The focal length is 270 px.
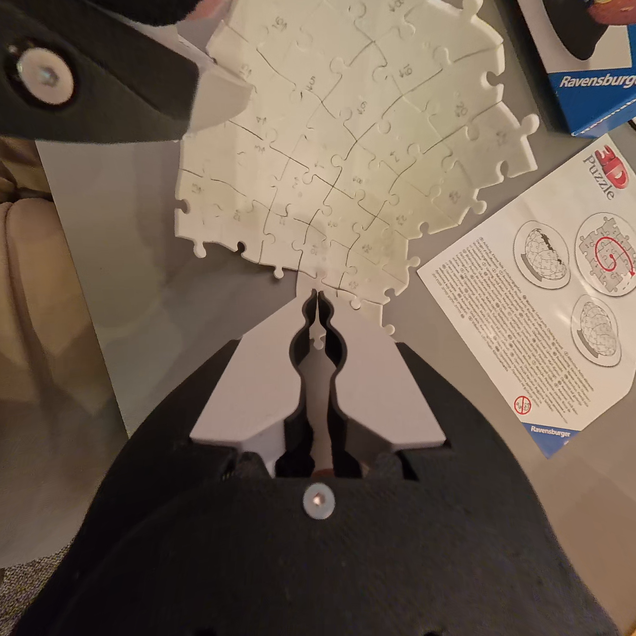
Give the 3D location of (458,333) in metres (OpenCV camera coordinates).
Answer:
(0.091, 0.010, 0.172)

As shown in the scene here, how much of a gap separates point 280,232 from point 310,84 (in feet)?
0.212

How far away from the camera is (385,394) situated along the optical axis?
2.99 inches

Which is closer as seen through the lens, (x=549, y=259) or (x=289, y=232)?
(x=289, y=232)

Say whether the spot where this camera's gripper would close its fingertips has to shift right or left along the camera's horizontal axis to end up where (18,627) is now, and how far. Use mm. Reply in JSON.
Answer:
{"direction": "left", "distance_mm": 44}

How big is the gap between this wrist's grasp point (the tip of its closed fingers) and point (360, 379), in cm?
8.0

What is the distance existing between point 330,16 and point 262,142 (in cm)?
4.9

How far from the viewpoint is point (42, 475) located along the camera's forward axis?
145mm

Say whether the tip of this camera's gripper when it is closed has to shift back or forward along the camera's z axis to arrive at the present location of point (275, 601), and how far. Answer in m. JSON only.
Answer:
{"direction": "back", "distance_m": 0.114}

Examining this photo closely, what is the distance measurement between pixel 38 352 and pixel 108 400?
0.045 m

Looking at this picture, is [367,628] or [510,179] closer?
[367,628]

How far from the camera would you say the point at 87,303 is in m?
0.137

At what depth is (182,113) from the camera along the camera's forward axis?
0.062 m

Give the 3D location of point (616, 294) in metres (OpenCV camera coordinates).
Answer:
(0.221, -0.017, 0.198)

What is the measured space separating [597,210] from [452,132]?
185 mm

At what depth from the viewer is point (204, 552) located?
1.70 inches

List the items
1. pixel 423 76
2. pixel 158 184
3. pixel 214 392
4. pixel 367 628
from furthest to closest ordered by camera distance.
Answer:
1. pixel 158 184
2. pixel 423 76
3. pixel 214 392
4. pixel 367 628

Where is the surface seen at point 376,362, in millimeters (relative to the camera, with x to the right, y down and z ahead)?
(19, 15, 87)

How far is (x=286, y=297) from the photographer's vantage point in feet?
0.509

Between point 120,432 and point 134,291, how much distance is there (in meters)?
0.097

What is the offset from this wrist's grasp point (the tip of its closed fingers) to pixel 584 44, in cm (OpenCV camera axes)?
(17.2, -16.2, 2.0)

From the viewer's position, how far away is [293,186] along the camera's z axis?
142mm

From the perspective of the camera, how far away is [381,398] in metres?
0.075

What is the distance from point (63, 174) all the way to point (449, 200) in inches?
7.73

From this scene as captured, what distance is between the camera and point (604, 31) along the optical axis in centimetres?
16.5

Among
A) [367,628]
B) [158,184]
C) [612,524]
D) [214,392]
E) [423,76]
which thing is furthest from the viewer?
[612,524]

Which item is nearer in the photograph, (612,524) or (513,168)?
(513,168)
